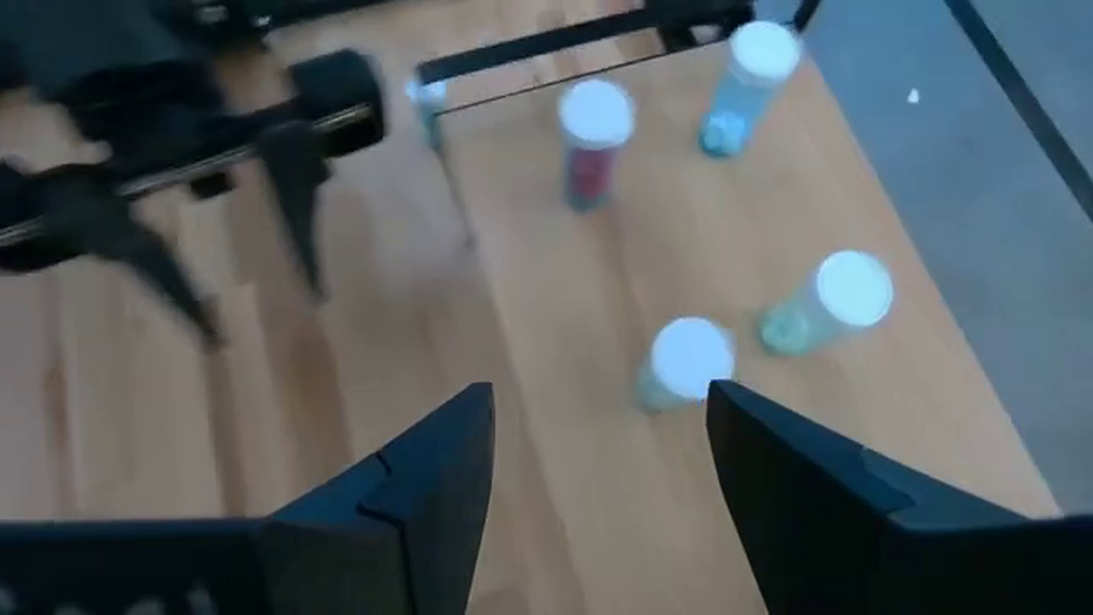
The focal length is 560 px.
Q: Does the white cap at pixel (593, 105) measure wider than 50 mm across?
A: nope
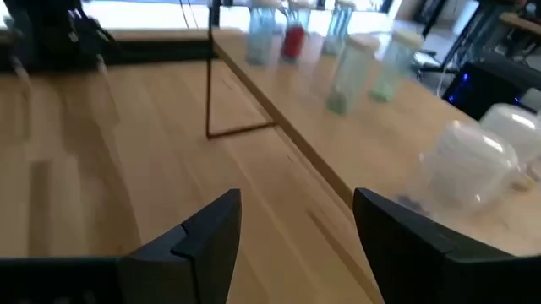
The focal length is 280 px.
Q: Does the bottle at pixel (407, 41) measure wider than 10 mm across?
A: yep
